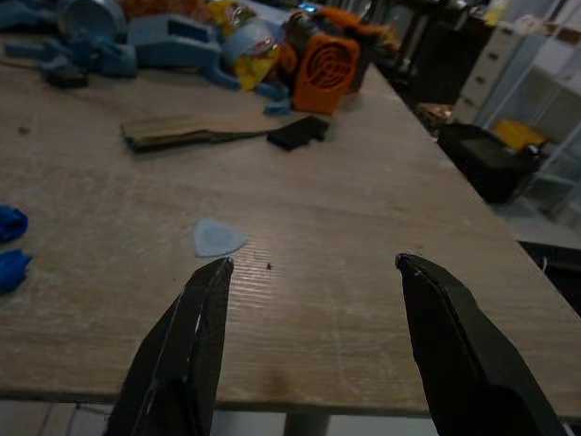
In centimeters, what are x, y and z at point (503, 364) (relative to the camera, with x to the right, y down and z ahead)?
(3.8, 2.6, 7.0)

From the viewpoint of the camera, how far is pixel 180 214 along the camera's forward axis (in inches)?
9.31

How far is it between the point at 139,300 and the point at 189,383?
0.126 m

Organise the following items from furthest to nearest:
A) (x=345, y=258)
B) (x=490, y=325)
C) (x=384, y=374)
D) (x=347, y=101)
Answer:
(x=347, y=101), (x=345, y=258), (x=384, y=374), (x=490, y=325)

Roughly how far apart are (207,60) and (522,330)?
37.7 cm

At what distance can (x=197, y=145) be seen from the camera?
30.6cm

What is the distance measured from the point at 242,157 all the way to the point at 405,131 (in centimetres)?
22.9

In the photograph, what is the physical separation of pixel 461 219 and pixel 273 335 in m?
0.207

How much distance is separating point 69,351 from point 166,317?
0.339 ft

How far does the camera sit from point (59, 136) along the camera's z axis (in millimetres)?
267

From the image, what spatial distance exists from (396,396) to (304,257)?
92 mm

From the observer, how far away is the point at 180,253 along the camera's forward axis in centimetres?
21.1

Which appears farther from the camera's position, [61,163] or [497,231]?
[497,231]

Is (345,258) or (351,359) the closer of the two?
(351,359)

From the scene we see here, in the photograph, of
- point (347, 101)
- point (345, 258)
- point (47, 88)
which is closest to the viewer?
point (345, 258)

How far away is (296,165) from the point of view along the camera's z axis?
0.324 m

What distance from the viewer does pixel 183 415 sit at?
6.8 centimetres

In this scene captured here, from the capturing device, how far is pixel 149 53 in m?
0.390

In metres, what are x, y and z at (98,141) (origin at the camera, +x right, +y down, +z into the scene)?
(-0.139, -0.055, 0.276)

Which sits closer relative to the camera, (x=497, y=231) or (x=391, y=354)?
(x=391, y=354)

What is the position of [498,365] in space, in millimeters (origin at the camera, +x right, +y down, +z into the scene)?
(37, 26, 69)

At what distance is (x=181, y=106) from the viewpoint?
0.354 metres

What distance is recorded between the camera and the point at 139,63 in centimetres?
39.1
